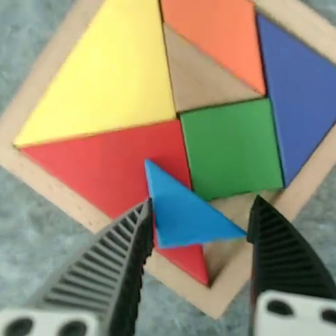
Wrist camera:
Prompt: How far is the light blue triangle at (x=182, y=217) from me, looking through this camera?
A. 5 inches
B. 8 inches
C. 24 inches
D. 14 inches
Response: A

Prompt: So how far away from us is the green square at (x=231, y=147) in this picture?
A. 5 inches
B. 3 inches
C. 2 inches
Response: A

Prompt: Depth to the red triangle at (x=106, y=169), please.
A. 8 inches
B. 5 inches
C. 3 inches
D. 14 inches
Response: B

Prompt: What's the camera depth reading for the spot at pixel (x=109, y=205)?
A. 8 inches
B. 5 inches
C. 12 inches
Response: B

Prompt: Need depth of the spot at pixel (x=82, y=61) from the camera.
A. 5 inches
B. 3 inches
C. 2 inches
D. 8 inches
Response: A

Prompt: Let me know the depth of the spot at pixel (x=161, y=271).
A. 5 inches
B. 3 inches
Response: A

